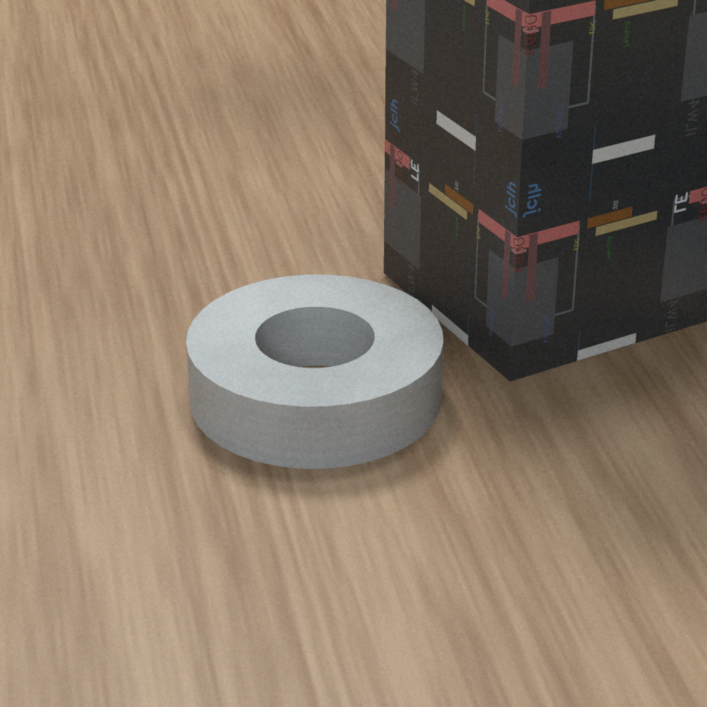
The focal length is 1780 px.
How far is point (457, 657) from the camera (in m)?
0.39
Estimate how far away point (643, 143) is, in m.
0.47
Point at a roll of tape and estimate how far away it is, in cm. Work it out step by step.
Location: (321, 400)
Edge pixels: (188, 371), (442, 371)
Span in pixels = 442 - 188 = 254 px
Physical span ≈ 6.7 cm
Depth = focal length · physical span / span in pixels = 1780 · 6.7 / 254 = 47.0 cm
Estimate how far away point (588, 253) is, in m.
0.48
